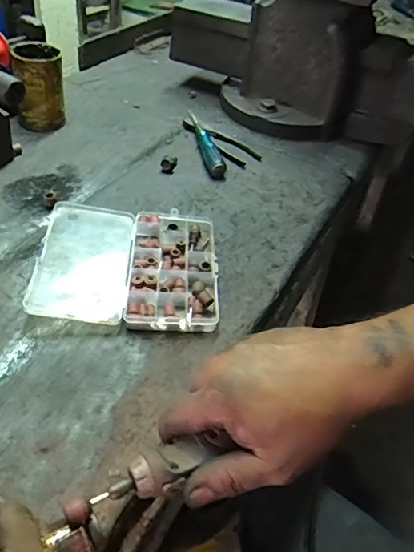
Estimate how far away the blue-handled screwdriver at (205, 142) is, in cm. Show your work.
Opposite edges: (191, 112), (221, 180)
Actual size across the view ≈ 11.9 cm
Size in the image = sqrt((221 - 191)^2 + (180 - 112)^2) = 74 px
Focal length ≈ 480 px
Distance from the camera = focal length * actual size / size in the image = 480 * 11.9 / 74 = 77.2 cm
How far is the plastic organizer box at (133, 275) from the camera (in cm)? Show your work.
Opposite edges: (36, 260), (219, 280)
Actual size across the view ≈ 21.0 cm
Size in the image = sqrt((219 - 36)^2 + (280 - 260)^2) = 184 px
Distance from the camera = focal length * actual size / size in the image = 480 * 21.0 / 184 = 54.8 cm
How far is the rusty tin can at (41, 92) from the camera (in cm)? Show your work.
Opposite edges: (35, 40), (41, 132)
Actual size across the view ≈ 14.6 cm
Size in the image = sqrt((41 - 35)^2 + (132 - 40)^2) = 92 px
Distance from the camera = focal length * actual size / size in the image = 480 * 14.6 / 92 = 76.2 cm
